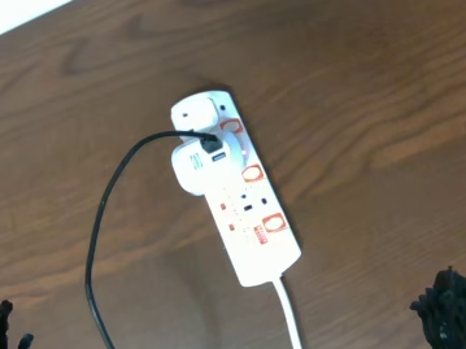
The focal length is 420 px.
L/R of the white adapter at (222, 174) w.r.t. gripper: Right
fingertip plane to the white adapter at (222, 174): 11.5 inches
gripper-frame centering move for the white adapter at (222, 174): 0.8 inches to the right; 4.0 inches down
